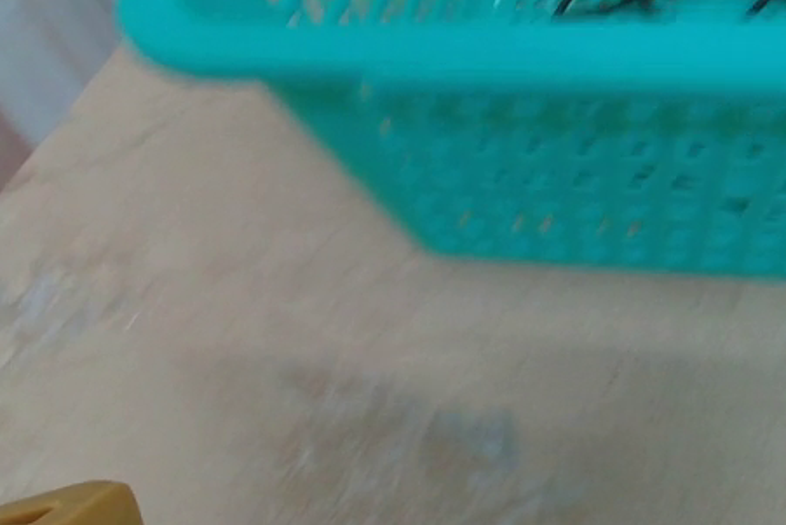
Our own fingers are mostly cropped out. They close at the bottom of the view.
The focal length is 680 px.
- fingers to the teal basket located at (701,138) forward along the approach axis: 0.055 metres
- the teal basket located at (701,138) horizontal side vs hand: right
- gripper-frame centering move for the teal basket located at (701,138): right by 0.043 metres; up by 0.036 metres
